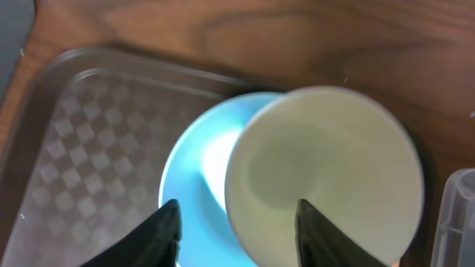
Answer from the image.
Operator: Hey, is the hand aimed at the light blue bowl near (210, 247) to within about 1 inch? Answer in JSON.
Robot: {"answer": false}
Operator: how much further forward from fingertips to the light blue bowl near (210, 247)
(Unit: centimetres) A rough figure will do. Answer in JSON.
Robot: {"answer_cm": 4}
